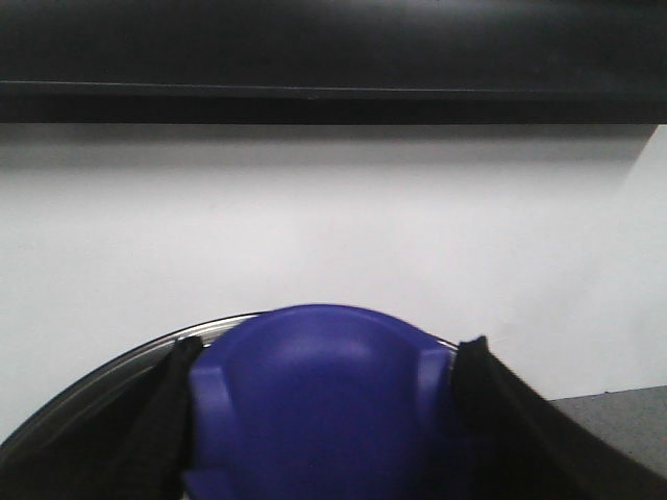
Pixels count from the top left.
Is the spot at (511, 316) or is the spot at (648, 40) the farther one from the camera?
The spot at (511, 316).
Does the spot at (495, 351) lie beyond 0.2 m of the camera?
Yep
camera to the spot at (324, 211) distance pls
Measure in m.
0.393 m from the camera.
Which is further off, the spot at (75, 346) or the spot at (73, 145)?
Probably the spot at (75, 346).
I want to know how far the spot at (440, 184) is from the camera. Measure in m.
It's about 0.407 m away.
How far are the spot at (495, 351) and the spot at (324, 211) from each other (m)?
Close to 0.226 m.
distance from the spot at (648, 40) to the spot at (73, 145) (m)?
About 0.388 m apart.
